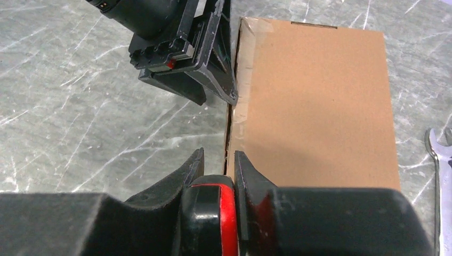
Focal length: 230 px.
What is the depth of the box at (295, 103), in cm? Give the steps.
True size ≈ 17.5 cm
Endpoints: (238, 99), (391, 111)
Size in pixels = √((391 - 238)² + (111 - 99)²) = 153 px
Distance = focal length × true size / size in pixels = 230 × 17.5 / 153 = 26.3 cm
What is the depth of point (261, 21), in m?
0.290
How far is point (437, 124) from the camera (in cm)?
33.3
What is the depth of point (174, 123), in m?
0.310
